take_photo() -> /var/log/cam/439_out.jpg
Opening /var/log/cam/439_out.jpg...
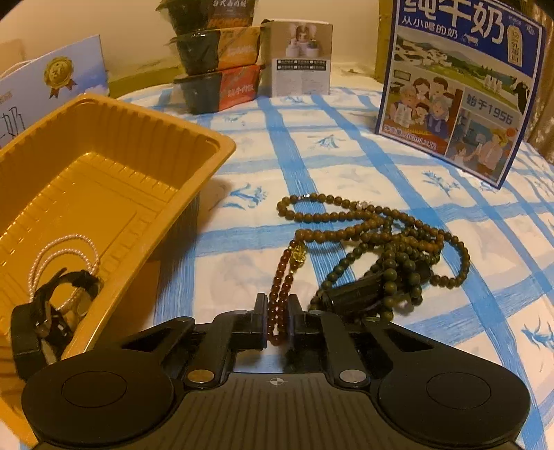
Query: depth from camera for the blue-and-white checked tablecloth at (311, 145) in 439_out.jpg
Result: 31.9 centimeters
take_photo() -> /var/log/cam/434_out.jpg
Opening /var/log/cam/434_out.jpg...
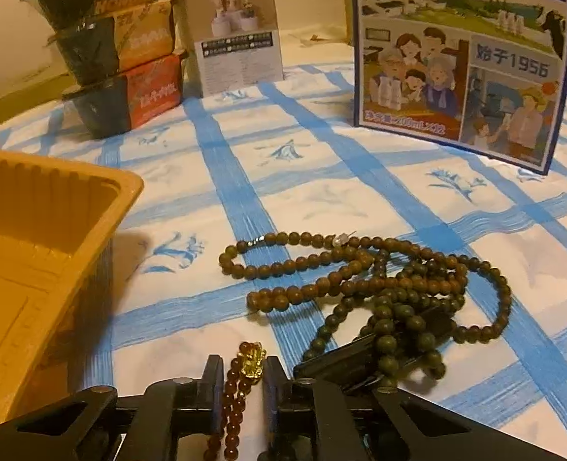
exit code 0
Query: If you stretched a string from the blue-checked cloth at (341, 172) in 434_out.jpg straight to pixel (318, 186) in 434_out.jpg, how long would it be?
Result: 3.0 centimeters
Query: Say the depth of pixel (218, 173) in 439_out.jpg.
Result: 27.1 centimeters
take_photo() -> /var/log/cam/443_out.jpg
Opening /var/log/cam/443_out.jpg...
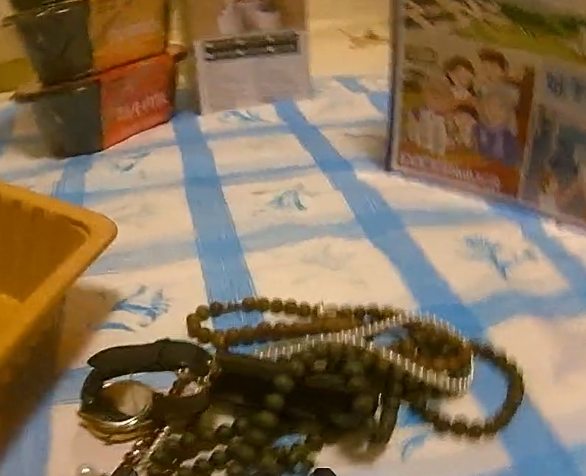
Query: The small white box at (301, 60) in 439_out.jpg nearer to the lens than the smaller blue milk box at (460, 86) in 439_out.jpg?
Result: no
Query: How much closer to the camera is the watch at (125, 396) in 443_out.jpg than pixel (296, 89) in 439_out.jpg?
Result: 25.1 centimeters
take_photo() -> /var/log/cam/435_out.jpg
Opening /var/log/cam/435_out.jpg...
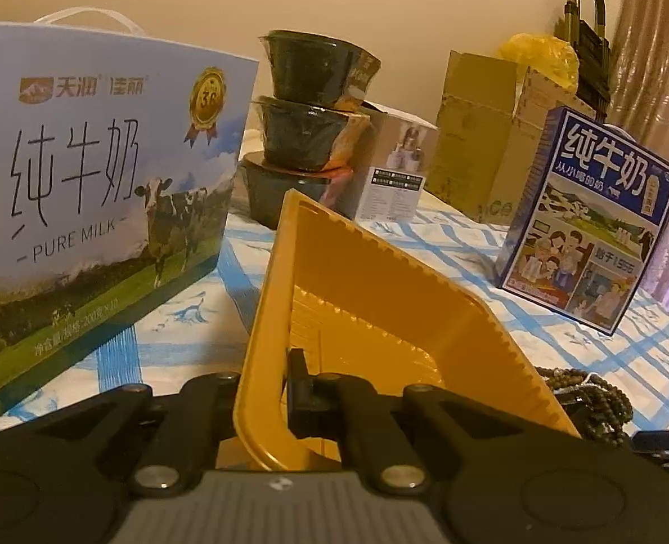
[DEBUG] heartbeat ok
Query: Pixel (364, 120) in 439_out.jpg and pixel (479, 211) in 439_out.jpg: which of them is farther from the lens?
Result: pixel (364, 120) in 439_out.jpg
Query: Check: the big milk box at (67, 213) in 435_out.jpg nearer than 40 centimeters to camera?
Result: yes
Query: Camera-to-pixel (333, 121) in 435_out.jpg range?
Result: 49.6 centimeters
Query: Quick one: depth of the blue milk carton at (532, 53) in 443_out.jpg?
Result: 36.1 centimeters
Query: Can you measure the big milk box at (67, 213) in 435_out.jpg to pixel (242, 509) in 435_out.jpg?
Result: 18.6 centimeters
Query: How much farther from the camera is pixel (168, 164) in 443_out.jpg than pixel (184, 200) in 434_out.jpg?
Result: 19.8 centimeters
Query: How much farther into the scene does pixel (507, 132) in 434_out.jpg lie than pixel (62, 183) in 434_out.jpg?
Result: 10.6 centimeters
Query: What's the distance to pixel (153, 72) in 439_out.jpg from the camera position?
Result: 59.7 centimeters
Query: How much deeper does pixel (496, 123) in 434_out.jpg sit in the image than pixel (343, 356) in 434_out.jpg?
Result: 17.9 centimeters
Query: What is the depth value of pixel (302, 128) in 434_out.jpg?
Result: 39.1 centimeters
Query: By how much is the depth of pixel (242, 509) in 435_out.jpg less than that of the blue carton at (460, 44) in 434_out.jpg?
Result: 23.9 centimeters
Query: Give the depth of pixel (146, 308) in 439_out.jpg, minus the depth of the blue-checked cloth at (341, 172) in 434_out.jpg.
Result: -15.1 centimeters
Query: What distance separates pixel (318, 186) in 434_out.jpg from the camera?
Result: 29.2 centimeters
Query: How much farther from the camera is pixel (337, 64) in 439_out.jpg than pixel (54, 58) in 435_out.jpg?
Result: 73.2 centimeters
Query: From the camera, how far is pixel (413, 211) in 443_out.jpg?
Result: 40.3 centimeters
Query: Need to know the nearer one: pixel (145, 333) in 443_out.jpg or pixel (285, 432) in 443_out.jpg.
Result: pixel (285, 432) in 443_out.jpg
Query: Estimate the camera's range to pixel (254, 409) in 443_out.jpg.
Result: 21.1 centimeters
